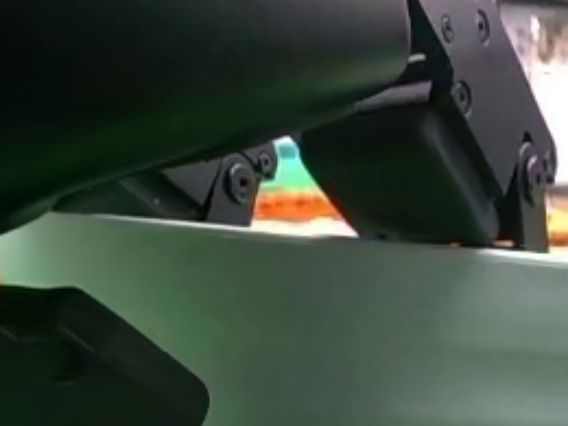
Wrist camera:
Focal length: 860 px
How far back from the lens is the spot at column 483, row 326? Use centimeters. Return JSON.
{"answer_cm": 12.6}
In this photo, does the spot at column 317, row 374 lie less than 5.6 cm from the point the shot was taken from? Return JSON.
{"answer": false}
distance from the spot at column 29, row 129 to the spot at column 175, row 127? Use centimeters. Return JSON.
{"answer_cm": 1.4}
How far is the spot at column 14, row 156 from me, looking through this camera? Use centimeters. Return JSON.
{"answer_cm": 7.6}
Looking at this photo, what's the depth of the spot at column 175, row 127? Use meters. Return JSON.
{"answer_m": 0.084}
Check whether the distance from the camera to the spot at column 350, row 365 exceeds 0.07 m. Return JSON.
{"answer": true}
